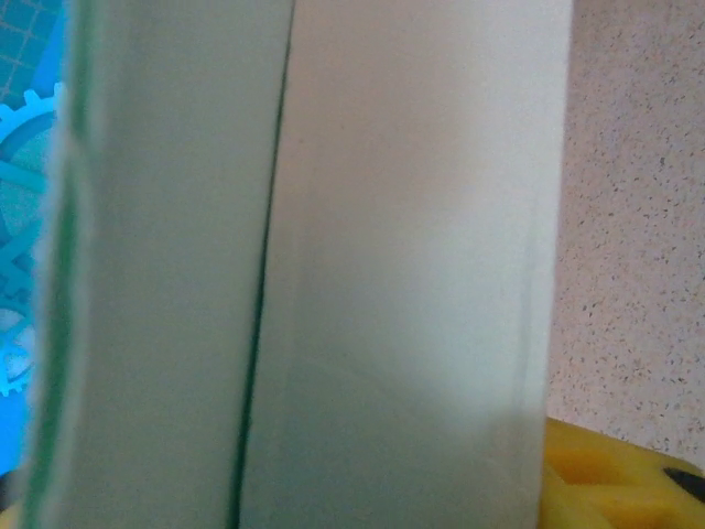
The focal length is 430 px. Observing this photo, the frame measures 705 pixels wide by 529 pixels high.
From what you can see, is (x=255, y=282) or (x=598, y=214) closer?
(x=255, y=282)

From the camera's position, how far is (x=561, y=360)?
1.011ft

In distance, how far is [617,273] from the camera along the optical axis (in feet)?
0.933

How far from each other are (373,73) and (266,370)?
4.5 cm

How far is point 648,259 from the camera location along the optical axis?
0.263 meters

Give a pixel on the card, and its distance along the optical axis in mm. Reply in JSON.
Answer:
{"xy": [408, 276], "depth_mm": 60}

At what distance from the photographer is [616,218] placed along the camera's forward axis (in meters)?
0.305

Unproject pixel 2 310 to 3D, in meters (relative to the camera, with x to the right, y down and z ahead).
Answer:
(-0.372, 0.049, 0.451)

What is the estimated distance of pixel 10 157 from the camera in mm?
419

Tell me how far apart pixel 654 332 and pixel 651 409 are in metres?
0.043

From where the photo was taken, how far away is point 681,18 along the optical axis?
0.314 meters

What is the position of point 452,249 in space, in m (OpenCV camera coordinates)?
(0.014, -0.002, 0.060)

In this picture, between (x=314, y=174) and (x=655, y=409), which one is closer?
(x=314, y=174)

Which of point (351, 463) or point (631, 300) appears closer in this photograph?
point (351, 463)

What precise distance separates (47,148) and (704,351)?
1.809ft

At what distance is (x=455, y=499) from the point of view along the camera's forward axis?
0.188ft

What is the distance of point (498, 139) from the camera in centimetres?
6.2

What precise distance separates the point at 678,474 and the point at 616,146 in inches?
13.43
